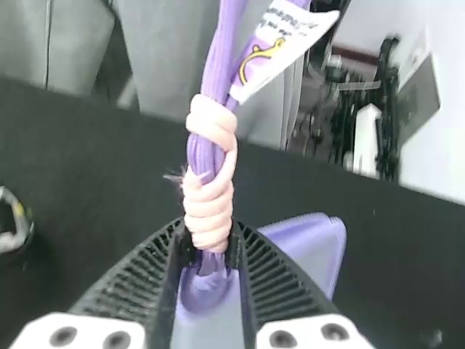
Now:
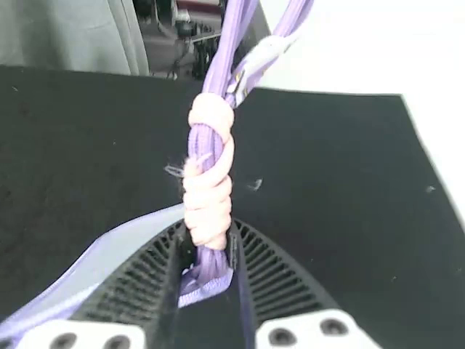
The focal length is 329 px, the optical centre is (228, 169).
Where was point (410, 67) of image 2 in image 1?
out of view
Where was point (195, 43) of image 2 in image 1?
[341, 91]
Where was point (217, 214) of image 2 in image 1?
moved
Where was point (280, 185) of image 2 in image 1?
out of view
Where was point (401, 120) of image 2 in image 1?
out of view
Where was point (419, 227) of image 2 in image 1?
out of view
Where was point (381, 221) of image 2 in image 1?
out of view
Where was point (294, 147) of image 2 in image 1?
out of view
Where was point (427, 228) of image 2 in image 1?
out of view
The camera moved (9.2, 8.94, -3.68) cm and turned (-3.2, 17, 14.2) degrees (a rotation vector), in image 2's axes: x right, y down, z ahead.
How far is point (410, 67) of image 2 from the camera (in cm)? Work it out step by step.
Match in image 1: out of view, so can't triangulate
Estimated depth ≈ 56.7 cm
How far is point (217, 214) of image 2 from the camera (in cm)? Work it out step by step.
Match in image 1: it moved, so can't triangulate
Estimated depth ≈ 12.0 cm
